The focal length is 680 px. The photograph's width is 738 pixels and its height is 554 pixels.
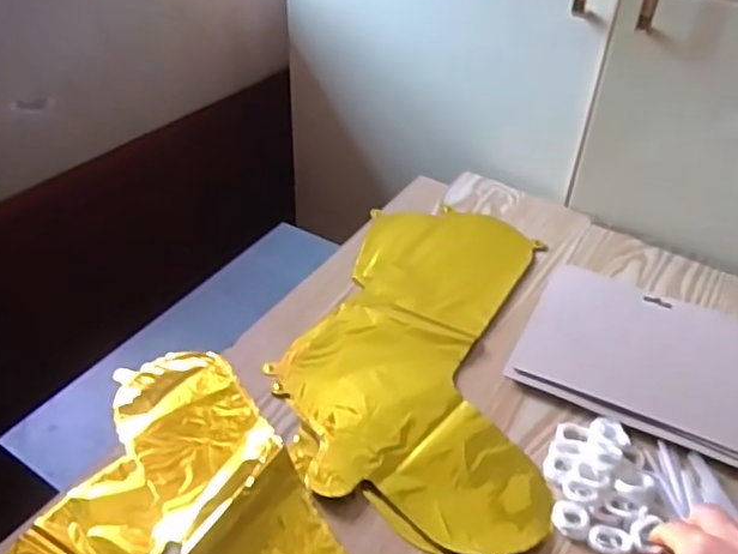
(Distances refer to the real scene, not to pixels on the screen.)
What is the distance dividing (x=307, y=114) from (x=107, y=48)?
312 millimetres

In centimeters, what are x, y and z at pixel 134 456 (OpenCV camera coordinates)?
(-19.1, 14.6, 54.2)

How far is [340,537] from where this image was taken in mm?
499

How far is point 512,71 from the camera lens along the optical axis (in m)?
0.999

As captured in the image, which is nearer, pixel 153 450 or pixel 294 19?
pixel 153 450

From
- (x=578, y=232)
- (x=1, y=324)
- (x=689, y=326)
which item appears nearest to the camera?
(x=689, y=326)

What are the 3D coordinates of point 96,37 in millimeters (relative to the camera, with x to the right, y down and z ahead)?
(-390, -341, 944)

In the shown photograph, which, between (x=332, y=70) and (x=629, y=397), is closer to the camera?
(x=629, y=397)

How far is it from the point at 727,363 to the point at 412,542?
1.130 ft

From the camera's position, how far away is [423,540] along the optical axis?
499 mm

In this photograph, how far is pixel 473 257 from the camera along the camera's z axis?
0.743 m

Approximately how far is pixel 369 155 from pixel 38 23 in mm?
502

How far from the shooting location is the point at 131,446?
1.807 ft

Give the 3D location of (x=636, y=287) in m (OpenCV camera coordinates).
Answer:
(0.280, 0.011, 0.734)

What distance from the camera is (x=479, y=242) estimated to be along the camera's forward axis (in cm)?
75.8

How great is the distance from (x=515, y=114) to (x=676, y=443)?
0.583 metres

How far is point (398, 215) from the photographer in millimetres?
804

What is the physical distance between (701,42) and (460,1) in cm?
38.6

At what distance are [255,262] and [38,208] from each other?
40.7 cm

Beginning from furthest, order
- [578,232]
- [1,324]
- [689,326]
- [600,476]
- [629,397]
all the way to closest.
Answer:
[1,324] → [578,232] → [689,326] → [629,397] → [600,476]

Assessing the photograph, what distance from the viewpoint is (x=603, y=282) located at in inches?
28.65

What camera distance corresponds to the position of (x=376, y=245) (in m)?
0.766

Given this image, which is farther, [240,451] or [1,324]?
[1,324]
